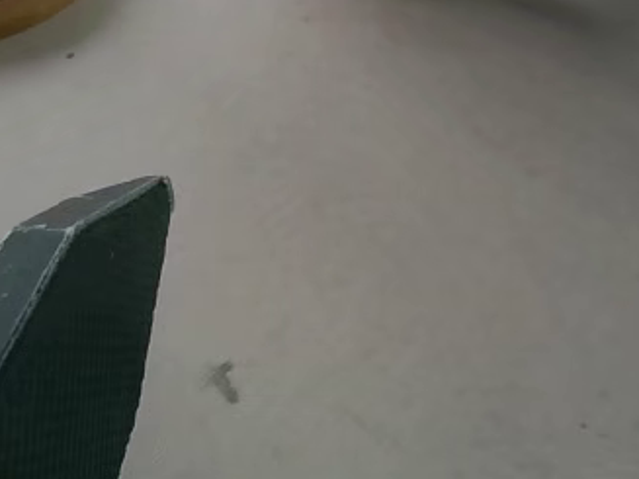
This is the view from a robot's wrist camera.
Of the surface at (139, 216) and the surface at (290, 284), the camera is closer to the surface at (139, 216).
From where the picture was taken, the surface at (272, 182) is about nineteen centimetres away.
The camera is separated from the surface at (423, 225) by nineteen centimetres.
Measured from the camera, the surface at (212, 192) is nineteen centimetres away.
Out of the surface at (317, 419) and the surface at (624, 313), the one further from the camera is the surface at (624, 313).
